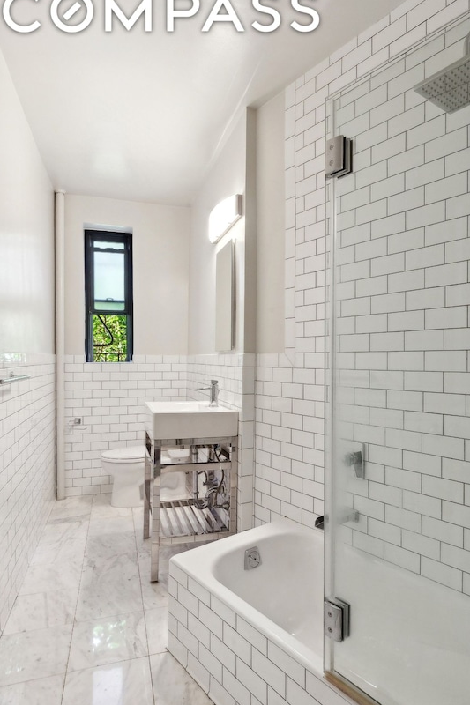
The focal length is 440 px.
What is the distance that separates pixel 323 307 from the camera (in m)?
2.23

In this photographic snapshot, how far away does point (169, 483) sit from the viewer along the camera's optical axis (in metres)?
4.02

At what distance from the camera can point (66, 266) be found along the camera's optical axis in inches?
163

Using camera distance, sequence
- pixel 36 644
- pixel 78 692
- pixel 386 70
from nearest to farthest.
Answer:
pixel 386 70, pixel 78 692, pixel 36 644

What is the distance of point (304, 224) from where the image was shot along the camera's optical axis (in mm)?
2386

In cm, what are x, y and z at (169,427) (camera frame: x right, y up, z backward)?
(-38, -44, -258)

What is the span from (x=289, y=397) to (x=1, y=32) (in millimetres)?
2220

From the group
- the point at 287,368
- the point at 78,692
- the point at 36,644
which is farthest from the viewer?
the point at 287,368

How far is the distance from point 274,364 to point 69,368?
91.5 inches

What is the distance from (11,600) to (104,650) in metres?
0.67

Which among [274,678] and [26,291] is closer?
[274,678]

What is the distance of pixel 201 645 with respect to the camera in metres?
1.69

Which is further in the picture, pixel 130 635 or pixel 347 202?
pixel 130 635

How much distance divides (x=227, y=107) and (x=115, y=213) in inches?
74.7

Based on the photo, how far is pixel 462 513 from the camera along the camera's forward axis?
3.29ft

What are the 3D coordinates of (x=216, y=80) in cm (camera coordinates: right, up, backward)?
(-10, 148, -250)

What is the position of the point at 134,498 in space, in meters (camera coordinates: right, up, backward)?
(-0.86, -1.26, -3.77)

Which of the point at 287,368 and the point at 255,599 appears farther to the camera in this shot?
the point at 287,368

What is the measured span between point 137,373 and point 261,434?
1.98 metres

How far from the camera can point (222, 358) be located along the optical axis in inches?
127

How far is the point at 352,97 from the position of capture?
133 cm

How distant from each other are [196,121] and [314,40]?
96 centimetres

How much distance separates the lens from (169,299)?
14.6 ft
